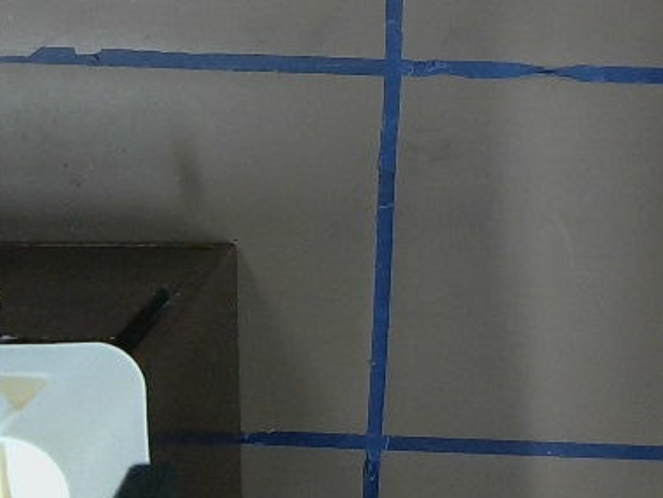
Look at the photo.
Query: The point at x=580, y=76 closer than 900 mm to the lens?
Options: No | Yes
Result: Yes
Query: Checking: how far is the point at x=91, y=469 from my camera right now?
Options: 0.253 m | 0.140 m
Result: 0.253 m
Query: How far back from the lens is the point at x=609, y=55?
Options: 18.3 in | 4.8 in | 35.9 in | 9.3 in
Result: 18.3 in
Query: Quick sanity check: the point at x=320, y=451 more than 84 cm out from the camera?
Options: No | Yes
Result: No
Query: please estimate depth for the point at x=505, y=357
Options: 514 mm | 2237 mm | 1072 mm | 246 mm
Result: 514 mm
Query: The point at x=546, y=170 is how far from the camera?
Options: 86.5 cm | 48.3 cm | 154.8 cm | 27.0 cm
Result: 48.3 cm
